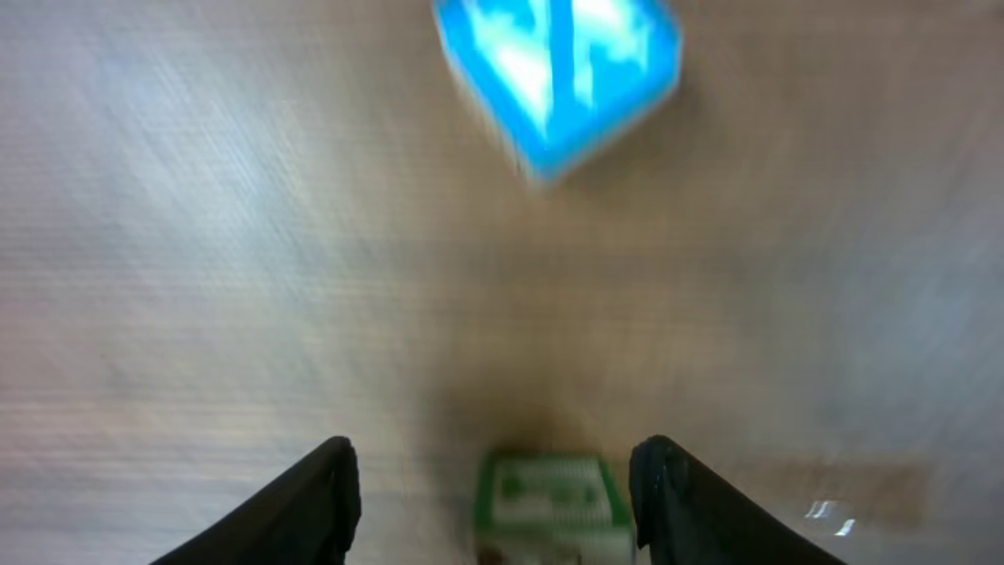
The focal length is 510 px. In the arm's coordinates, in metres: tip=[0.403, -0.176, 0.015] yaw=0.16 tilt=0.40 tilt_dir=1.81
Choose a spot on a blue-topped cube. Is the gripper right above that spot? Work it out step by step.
Blue-topped cube: at (567, 63)
Going straight down, the gripper lands at: (501, 425)
Offset right in the image ≈ 0.011 m
Offset up in the image ≈ 0.069 m
Image right, in the arm's axes = (cos(yaw), sin(yaw)) = (cos(0.16), sin(0.16)) = (0.987, 0.159)
Image up, in the arm's axes = (-sin(yaw), cos(yaw)) = (-0.159, 0.987)
Move = offset right × image right + offset up × image up = 0.011 × (0.987, 0.159) + 0.069 × (-0.159, 0.987) = (0.000, 0.070) m
New position = tip + move = (0.403, -0.176) + (0.000, 0.070) = (0.403, -0.106) m
Distance to move = √(0.000² + 0.070²) = 0.070 m
Lined up (within 0.02 m)? 0.070 ≥ 0.02, so no
